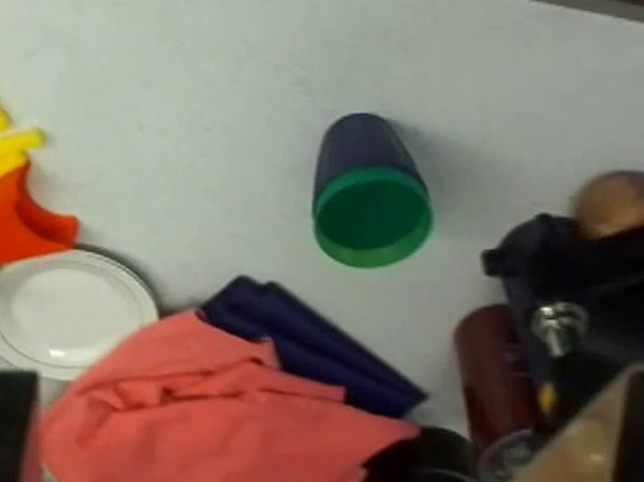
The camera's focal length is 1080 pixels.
<question>Checking: how far is point [354, 85] from my camera right now?
A) 3.53m
B) 1.66m
C) 0.78m
D) 7.51m</question>
<answer>C</answer>
<question>I'd like to know the distance between point [178, 296] and point [201, 397].
A) 0.20m
B) 0.42m
C) 0.10m</question>
<answer>C</answer>
<question>What is the direct line distance between point [354, 85] and point [546, 163]?
A) 0.09m
B) 0.30m
C) 0.16m</question>
<answer>C</answer>
<question>Work out how far point [103, 387] is from the camera's viewpoint.
A) 0.54m
B) 0.92m</question>
<answer>B</answer>
